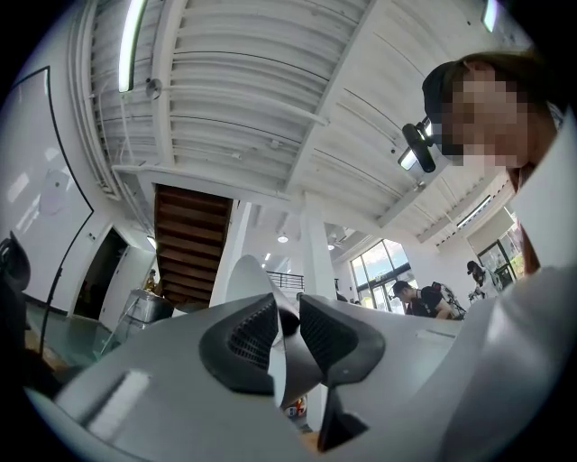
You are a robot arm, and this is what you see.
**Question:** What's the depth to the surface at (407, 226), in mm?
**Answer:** approx. 2564 mm

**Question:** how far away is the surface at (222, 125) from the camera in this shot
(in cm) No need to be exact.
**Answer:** approx. 120 cm

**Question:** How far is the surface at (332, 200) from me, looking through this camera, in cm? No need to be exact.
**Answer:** approx. 207 cm

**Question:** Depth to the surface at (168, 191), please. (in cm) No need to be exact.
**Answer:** approx. 163 cm

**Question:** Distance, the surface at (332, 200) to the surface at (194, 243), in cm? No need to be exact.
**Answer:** approx. 239 cm

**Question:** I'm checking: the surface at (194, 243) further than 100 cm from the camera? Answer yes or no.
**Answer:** yes

